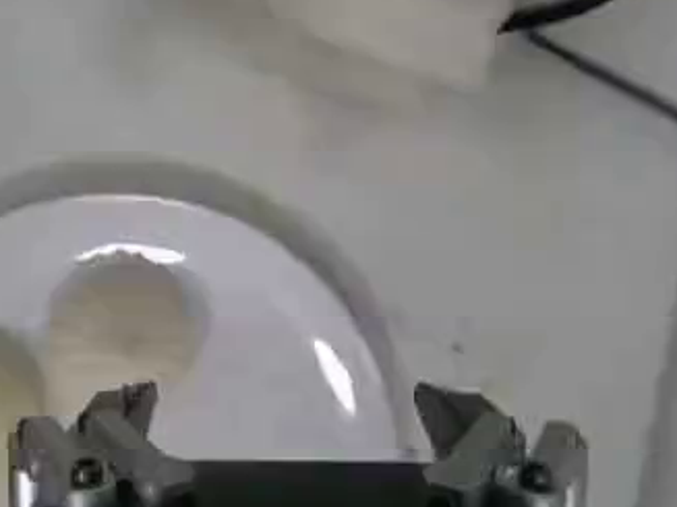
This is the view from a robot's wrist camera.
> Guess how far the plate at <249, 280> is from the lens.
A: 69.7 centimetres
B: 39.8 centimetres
B
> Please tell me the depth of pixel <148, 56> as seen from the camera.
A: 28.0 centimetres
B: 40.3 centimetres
B
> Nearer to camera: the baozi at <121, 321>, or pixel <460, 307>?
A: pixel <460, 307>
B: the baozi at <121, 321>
B
